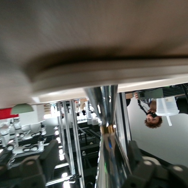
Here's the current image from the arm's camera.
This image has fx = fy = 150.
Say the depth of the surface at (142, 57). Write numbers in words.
four inches
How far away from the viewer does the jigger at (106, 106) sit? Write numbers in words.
five inches
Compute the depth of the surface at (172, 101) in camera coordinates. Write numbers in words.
thirty inches
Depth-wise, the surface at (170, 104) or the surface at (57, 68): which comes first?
the surface at (57, 68)
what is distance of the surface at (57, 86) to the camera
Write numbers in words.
three inches
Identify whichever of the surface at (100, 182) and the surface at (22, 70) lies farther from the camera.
the surface at (100, 182)
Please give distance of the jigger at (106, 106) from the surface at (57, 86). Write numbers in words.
two inches
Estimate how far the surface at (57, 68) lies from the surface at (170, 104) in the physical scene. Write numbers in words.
thirty-two inches
